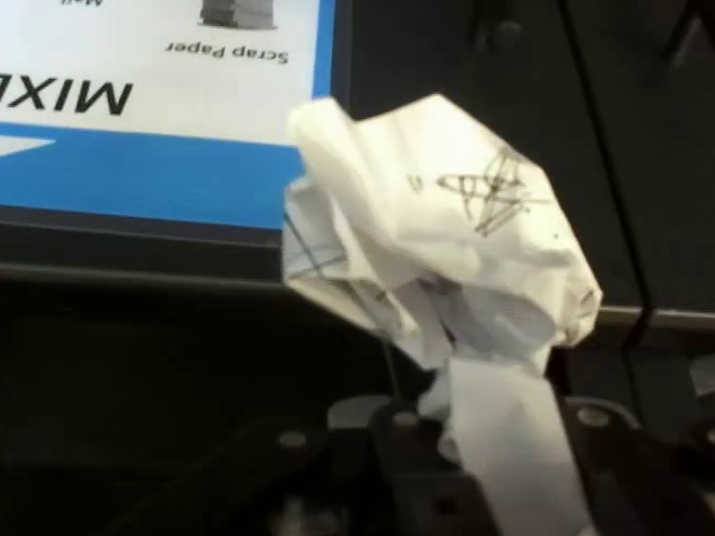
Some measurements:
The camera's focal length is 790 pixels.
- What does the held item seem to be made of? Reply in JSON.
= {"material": "paper"}
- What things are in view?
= Crumpled paper, gripper, sign, dark panels
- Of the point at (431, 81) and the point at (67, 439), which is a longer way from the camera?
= point at (67, 439)
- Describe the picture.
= A dark gripper holds a crumpled piece of white paper with pen marks in front of dark panels and an upside-down blue and white sign.
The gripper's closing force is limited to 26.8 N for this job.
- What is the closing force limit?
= The closing force limit is 26.8 N.
